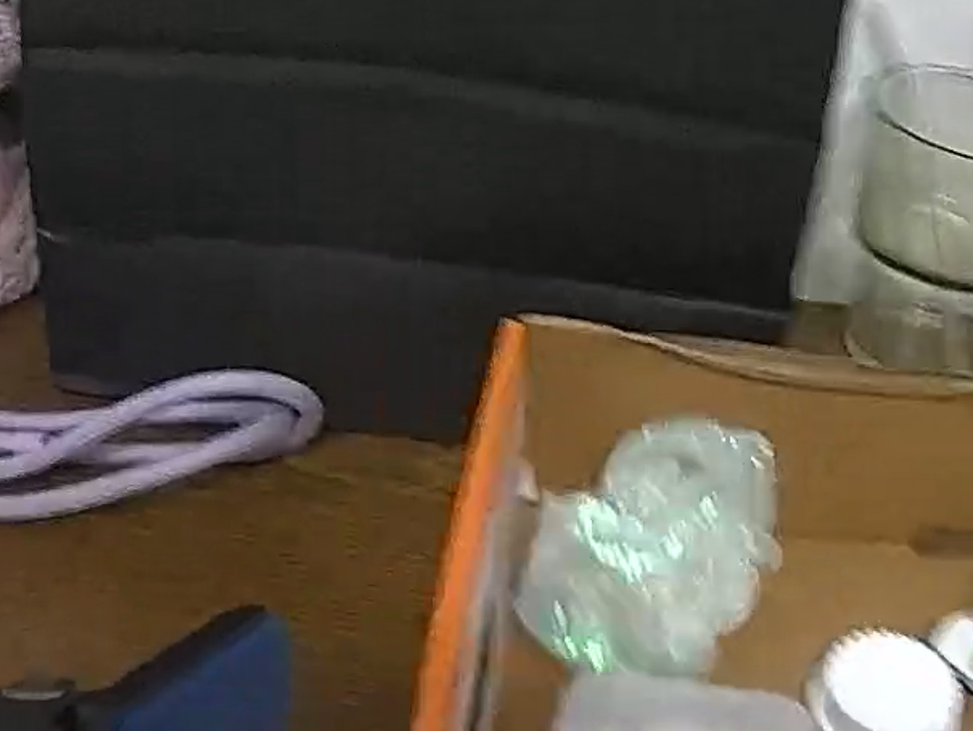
The orange-edged cardboard box @ column 455, row 615 — depth? Reply in plain English. 24.8 centimeters.
Find a bubble-wrap wad and give the pixel. column 653, row 559
Point to a white cap, then give the depth in cm. column 890, row 704, 30.9 centimeters
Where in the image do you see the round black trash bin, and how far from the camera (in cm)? I can't tell, because I don't see any round black trash bin.
